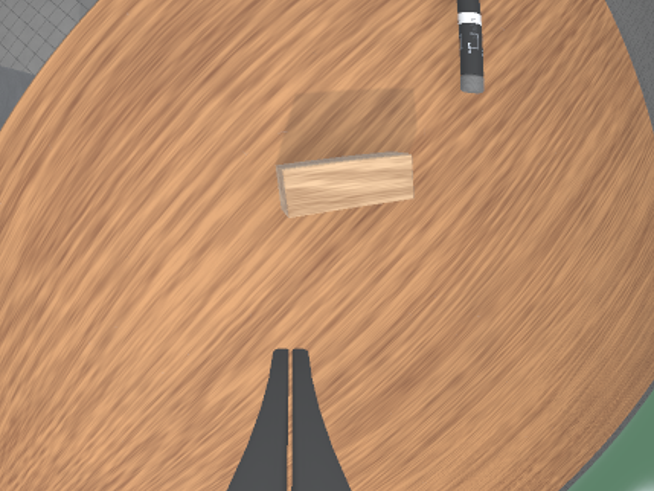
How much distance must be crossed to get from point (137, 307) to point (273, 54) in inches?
7.19

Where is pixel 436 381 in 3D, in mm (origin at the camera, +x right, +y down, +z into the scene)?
(105, 126, 310)

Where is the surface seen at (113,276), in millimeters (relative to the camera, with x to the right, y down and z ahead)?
(-137, 19, 201)

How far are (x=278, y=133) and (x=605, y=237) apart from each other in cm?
38.0

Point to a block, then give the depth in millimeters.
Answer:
(345,182), 199 millimeters

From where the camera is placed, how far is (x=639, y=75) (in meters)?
1.23

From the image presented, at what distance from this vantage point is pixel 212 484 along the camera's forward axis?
27.9cm

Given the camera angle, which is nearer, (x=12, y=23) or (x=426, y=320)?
(x=426, y=320)

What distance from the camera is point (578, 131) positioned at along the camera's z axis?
27.5cm

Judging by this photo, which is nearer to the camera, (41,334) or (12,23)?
(41,334)

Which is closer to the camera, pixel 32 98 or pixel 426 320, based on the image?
pixel 32 98

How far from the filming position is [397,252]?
0.25 meters

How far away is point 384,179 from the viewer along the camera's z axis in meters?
0.20

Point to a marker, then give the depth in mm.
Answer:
(470, 37), 205 mm

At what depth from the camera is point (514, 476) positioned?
1.503 feet

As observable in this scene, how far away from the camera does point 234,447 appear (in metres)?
0.27

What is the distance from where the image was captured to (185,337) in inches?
8.97

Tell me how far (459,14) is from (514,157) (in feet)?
0.39

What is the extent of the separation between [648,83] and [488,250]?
2107mm
